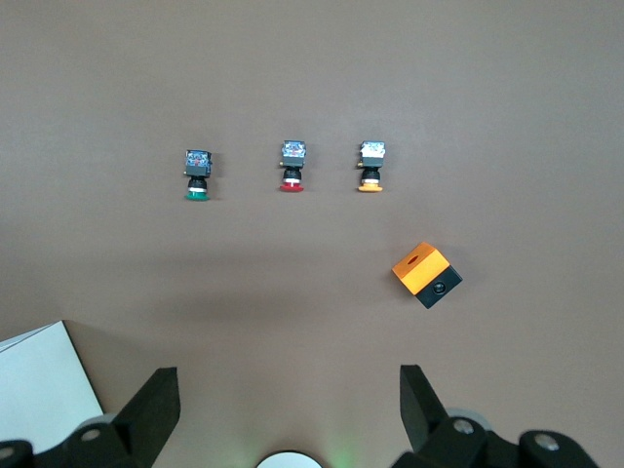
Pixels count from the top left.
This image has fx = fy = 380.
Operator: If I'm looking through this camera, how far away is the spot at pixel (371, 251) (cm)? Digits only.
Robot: 64
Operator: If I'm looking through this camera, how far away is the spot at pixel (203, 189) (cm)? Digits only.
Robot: 61
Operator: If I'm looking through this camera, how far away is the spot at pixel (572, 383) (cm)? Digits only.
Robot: 67
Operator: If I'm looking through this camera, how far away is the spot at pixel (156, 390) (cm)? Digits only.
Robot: 13
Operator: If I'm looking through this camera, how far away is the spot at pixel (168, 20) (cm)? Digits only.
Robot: 59
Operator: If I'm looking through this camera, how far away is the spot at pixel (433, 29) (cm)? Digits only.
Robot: 59
